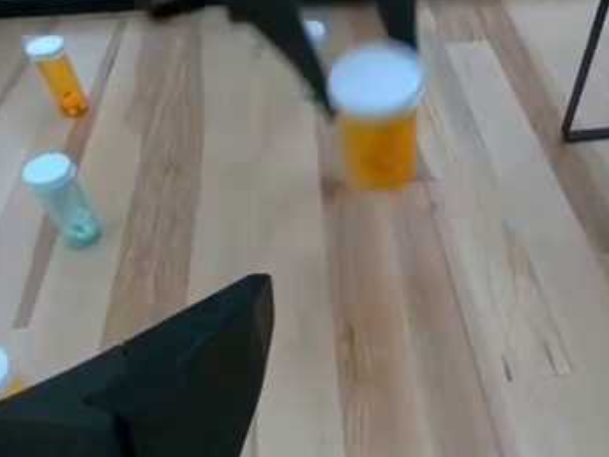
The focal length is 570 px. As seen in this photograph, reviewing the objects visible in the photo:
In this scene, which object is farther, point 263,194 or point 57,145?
point 57,145

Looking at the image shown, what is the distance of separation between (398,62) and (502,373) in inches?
7.03

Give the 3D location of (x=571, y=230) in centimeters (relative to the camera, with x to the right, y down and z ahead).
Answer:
(18.3, 0.2, 37.1)

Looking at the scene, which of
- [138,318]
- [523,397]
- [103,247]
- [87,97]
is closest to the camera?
[523,397]

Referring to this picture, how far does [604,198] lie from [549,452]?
196mm

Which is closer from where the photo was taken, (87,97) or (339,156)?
(339,156)

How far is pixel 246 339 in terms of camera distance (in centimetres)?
9.3

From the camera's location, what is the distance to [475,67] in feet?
1.66

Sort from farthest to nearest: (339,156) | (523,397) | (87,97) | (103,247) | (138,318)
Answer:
(87,97), (339,156), (103,247), (138,318), (523,397)

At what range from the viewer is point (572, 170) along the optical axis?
0.41 meters

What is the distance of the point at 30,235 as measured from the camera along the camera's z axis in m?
0.42

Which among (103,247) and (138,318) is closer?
(138,318)

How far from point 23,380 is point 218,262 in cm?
12.2

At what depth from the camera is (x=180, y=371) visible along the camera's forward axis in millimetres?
73

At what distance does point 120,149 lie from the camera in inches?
18.56

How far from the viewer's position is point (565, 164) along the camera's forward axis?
0.41 metres

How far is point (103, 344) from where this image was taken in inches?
13.90

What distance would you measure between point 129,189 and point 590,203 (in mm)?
334

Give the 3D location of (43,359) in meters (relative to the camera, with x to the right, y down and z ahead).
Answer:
(-0.144, 0.073, 0.351)

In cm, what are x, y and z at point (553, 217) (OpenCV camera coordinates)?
(17.4, -0.7, 38.0)

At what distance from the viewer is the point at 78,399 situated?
6.6cm

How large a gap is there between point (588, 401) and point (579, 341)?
3.7 cm

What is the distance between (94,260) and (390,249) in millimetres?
192
